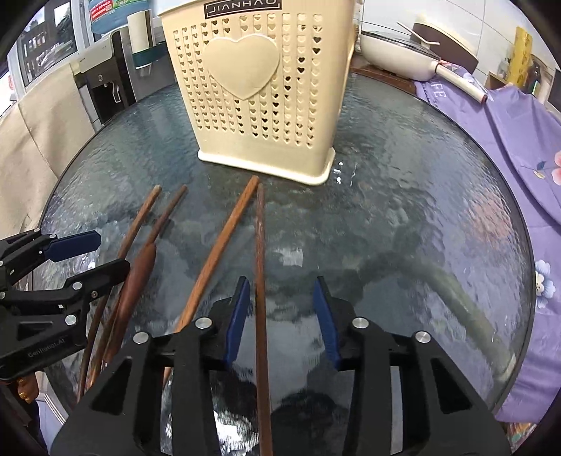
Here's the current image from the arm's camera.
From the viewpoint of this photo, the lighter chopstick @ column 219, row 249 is 0.145 metres away.
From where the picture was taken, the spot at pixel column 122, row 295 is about 0.109 metres away.
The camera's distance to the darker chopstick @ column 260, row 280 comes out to 0.135 metres.
